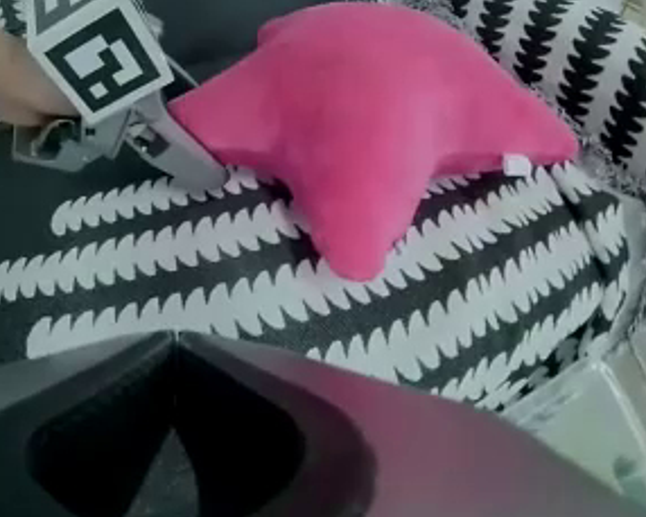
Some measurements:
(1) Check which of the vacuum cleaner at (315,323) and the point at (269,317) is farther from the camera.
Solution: not found
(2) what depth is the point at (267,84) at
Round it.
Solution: 24 centimetres
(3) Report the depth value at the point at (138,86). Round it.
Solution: 16 centimetres
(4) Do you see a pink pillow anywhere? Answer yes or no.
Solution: yes
